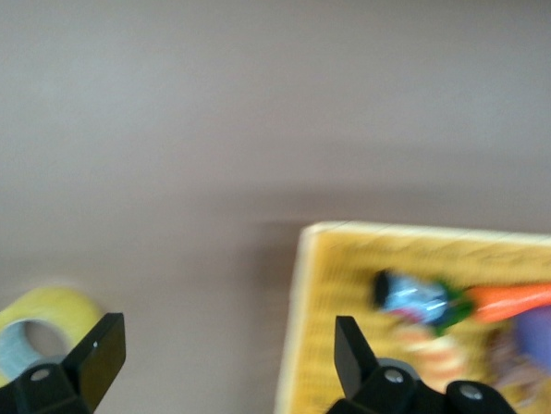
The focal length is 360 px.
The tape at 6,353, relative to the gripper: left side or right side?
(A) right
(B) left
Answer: (B) left
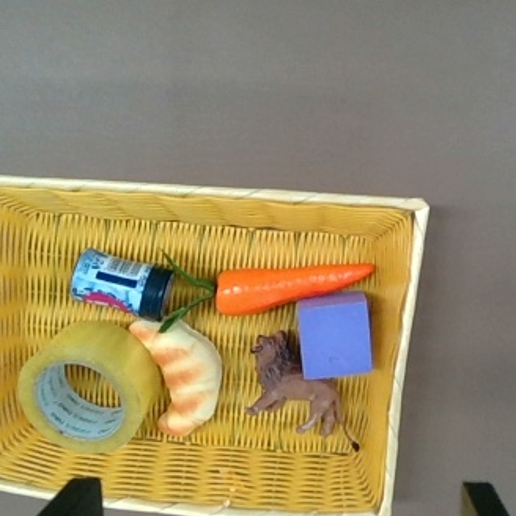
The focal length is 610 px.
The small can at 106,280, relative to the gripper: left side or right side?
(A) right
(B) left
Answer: (B) left
